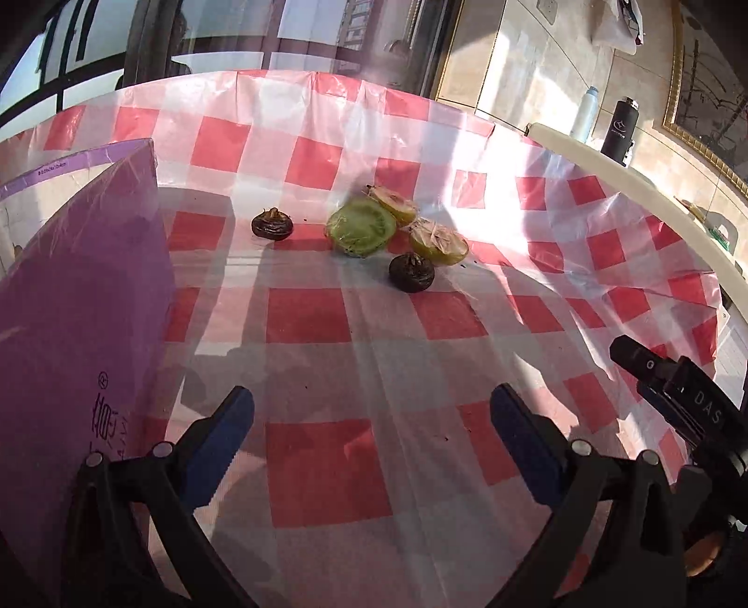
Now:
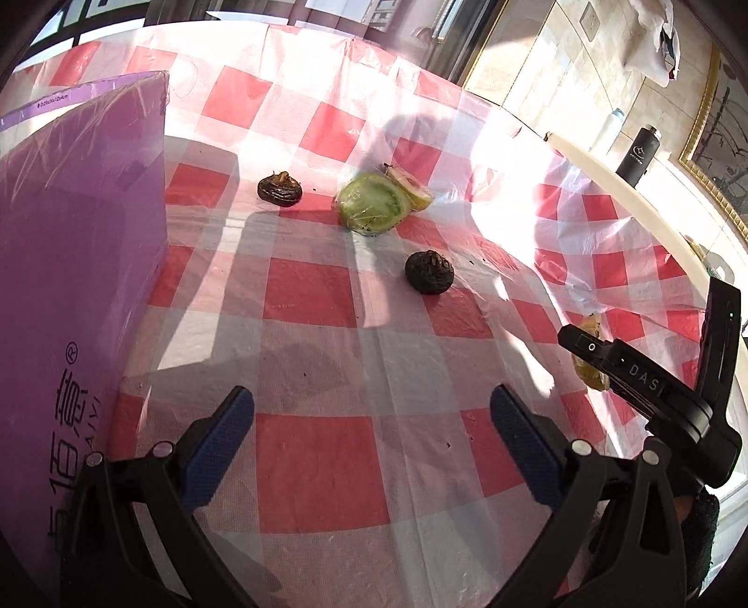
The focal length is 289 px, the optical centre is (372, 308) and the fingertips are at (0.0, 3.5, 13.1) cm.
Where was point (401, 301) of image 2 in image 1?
[393, 311]
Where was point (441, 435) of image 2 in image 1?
[438, 430]
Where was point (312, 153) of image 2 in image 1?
[298, 186]
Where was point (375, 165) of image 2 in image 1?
[358, 188]
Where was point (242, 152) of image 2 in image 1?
[233, 194]
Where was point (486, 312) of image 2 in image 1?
[479, 310]
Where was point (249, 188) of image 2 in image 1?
[245, 226]
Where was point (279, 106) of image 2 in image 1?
[260, 147]
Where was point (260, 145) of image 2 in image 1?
[248, 185]
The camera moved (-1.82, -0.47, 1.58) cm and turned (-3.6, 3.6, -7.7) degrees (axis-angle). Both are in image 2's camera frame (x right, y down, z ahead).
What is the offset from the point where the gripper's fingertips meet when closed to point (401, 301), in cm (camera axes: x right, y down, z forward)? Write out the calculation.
Same point in image 1: (393, 311)
Lens distortion: small
With the camera's turn undone = (393, 311) rotated by (3.6, -3.6, 7.7) degrees = (375, 294)
Shift in x = 375 - 401 = -26 px
Pixels from centre = 375 - 372 = 3 px
Depth = (focal length × move right - pixels from centre × move ahead) / shift = (289 × (-1.82) - 3 × 1.58) / (-26) = (-525.98 - 4.74) / (-26) = -530.72 / (-26) = 20.4 cm
Right of the camera = (x - centre x) × depth / focal length = (401 - 372) × 20.4 / 289 = 2.0 cm
Down from the camera = (y - centre y) × depth / focal length = (301 - 308) × 20.4 / 289 = -0.5 cm
Offset = (right, down, depth) - fingertips = (2.0, -0.5, 20.4) - (0.0, 3.5, 13.1) = (2.0, -4.0, 7.3) cm
Between the fingers? no
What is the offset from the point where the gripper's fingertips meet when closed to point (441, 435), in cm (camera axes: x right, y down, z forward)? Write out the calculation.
Same point in image 1: (438, 430)
Lens distortion: small
With the camera's turn undone = (438, 430) rotated by (3.6, -3.6, 7.7) degrees = (403, 414)
Shift in x = 403 - 441 = -38 px
Pixels from centre = 403 - 372 = 31 px
Depth = (focal length × move right - pixels from centre × move ahead) / shift = (289 × (-1.82) - 31 × 1.58) / (-38) = (-525.98 - 48.98) / (-38) = -574.96 / (-38) = 15.1 cm
Right of the camera ≈ 3.9 cm
Down from the camera ≈ 7.3 cm
Offset = (right, down, depth) - fingertips = (3.9, 7.3, 15.1) - (0.0, 3.5, 13.1) = (3.9, 3.8, 2.0) cm
Between the fingers? no
